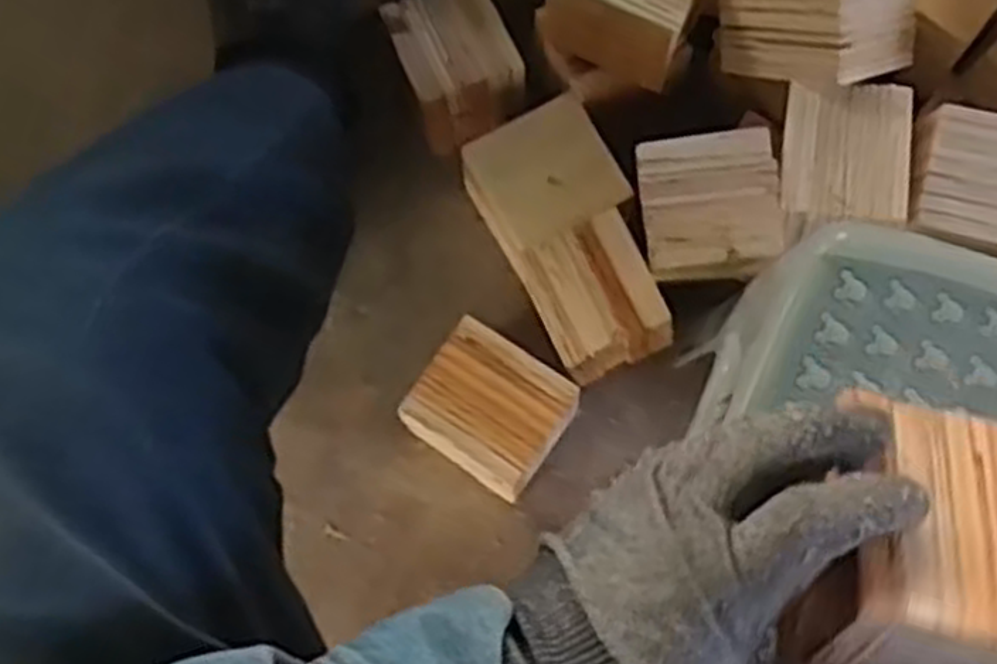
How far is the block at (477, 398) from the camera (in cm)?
76.6
